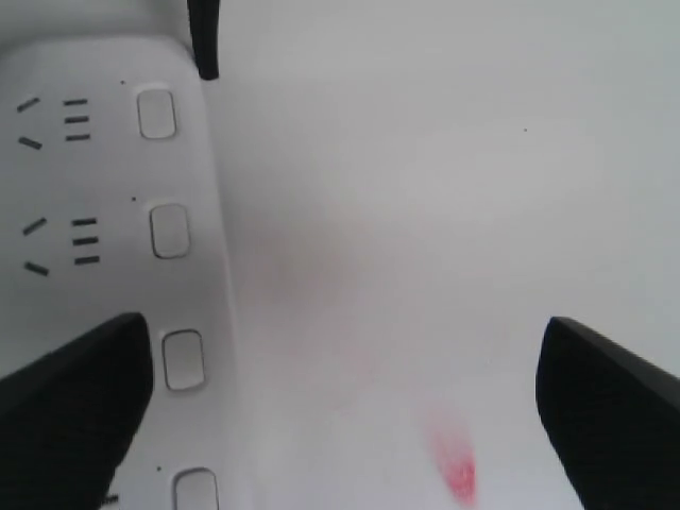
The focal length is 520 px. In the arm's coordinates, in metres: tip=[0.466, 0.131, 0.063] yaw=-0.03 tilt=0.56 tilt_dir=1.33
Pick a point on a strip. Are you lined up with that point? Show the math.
Strip: pixel (40, 222)
Spot straight below the gripper: (309, 360)
Error right in the picture ≈ -0.089 m
Error up in the picture ≈ 0.043 m
Picture right, in the arm's axes = (cos(yaw), sin(yaw)) = (cos(-0.03), sin(-0.03)) = (1.000, -0.030)
Picture up, in the arm's axes = (-sin(yaw), cos(yaw)) = (0.030, 1.000)
Move = error right × picture right + error up × picture up = -0.089 × (1.000, -0.030) + 0.043 × (0.030, 1.000) = (-0.088, 0.046) m
Target = tip + move = (0.466, 0.131) + (-0.088, 0.046) = (0.378, 0.177) m
Distance to move = √((-0.088)² + 0.046²) = 0.099 m
Lined up (within 0.02 m)? 0.099 ≥ 0.02, so no
